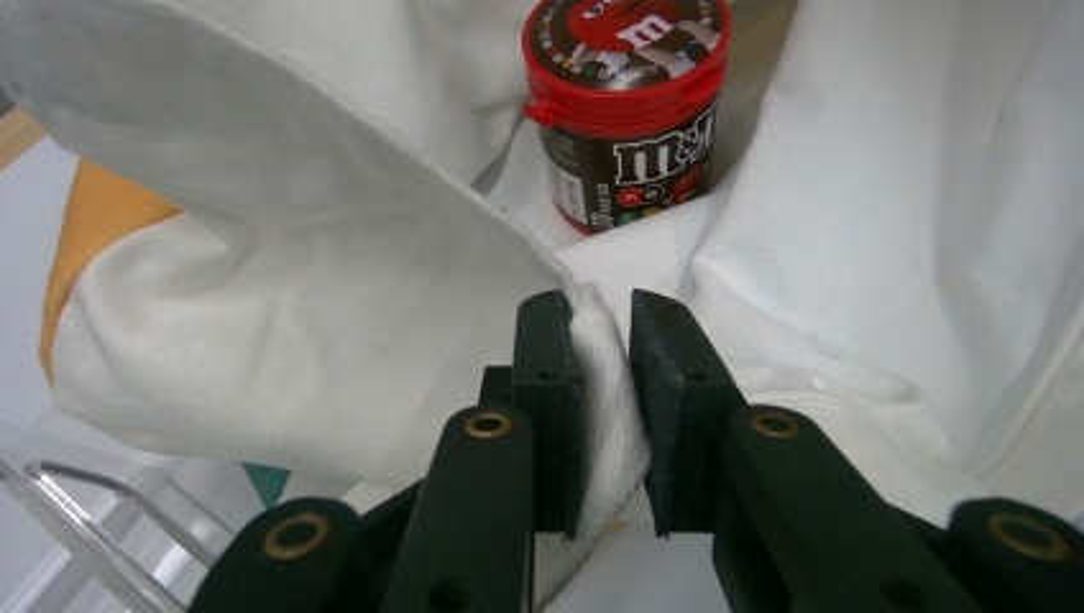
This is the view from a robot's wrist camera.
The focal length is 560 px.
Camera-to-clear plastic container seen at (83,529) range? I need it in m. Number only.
0.193
